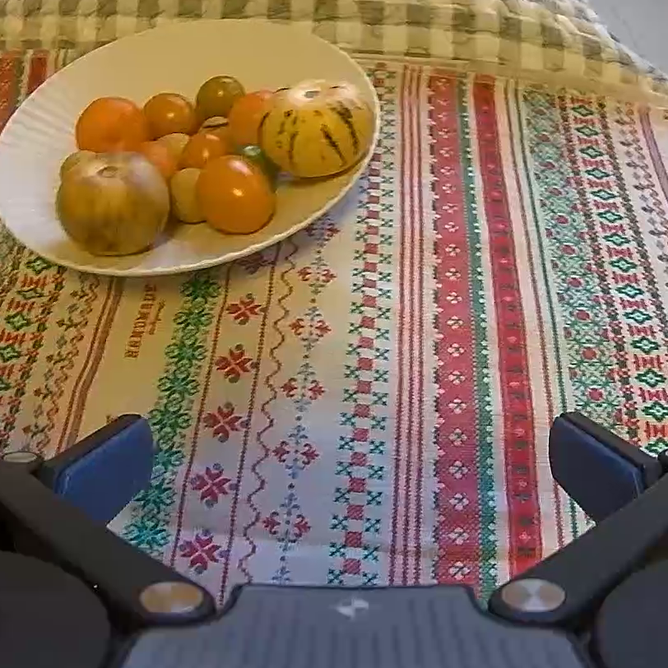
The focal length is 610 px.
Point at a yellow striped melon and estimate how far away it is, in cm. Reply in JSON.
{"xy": [322, 127], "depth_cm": 26.0}
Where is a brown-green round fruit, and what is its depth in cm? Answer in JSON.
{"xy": [113, 202], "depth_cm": 23.9}
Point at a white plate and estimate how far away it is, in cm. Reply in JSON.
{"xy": [42, 127], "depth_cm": 31.6}
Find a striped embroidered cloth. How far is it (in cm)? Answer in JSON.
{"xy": [518, 294], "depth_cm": 29.6}
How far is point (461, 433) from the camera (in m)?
0.250
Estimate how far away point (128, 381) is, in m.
0.258
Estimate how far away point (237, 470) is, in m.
0.234
